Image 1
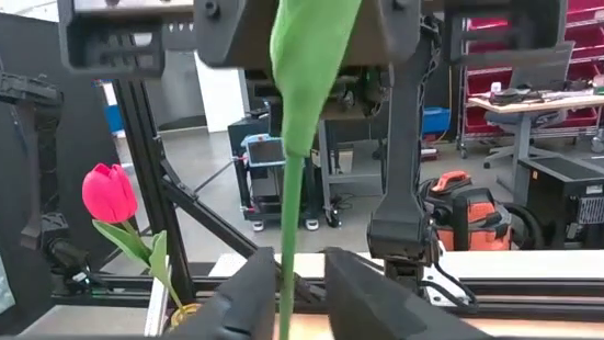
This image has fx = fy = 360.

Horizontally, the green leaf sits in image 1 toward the left.
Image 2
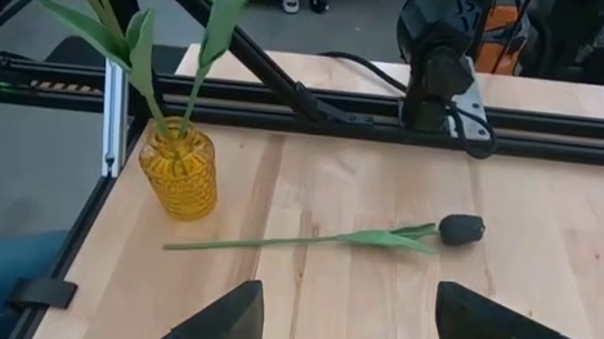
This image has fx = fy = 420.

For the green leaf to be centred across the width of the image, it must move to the right.
